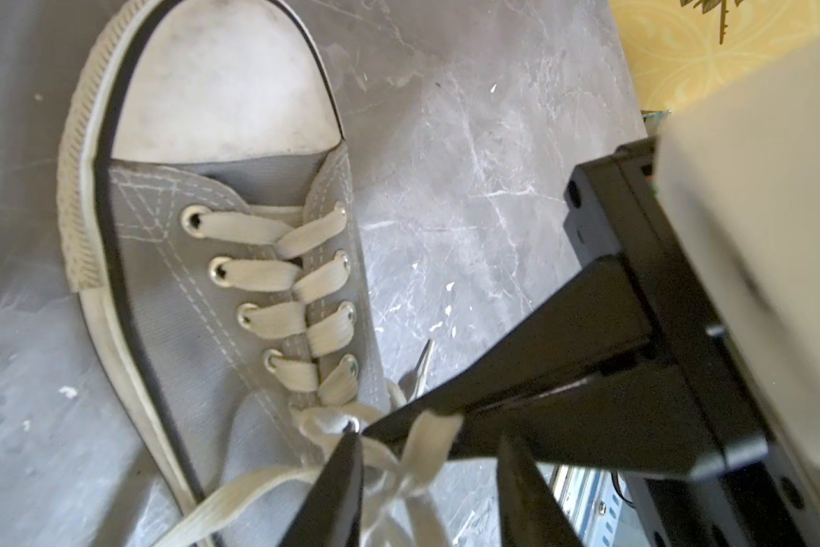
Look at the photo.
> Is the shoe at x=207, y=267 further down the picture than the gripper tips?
No.
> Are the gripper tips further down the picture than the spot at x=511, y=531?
No.
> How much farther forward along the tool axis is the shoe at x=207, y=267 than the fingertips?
About 4.5 cm, forward only.
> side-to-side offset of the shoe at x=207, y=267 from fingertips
My estimate is 6.5 cm to the left.
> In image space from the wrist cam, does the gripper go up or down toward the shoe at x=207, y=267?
Up, in the camera frame.
